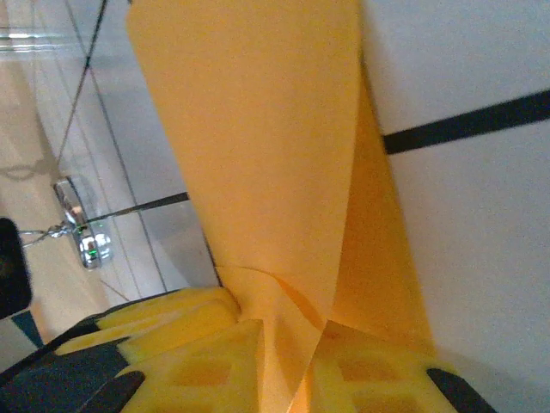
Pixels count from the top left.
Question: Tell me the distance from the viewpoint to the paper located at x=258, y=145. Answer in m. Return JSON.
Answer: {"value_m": 0.097}

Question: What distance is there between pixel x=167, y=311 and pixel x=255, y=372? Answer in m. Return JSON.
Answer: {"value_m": 0.083}

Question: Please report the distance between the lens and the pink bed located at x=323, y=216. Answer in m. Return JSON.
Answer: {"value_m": null}

